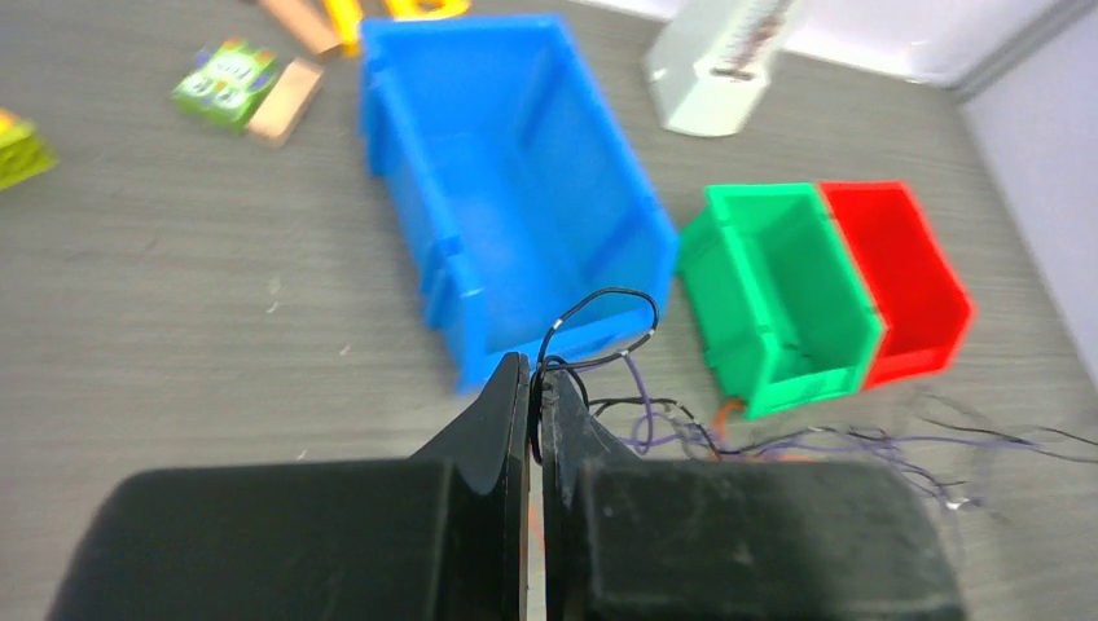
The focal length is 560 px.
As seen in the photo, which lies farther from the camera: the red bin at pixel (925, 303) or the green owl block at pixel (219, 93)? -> red bin
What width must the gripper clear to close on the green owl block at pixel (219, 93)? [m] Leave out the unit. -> 0.058
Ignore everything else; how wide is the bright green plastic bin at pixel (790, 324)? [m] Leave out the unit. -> 0.133
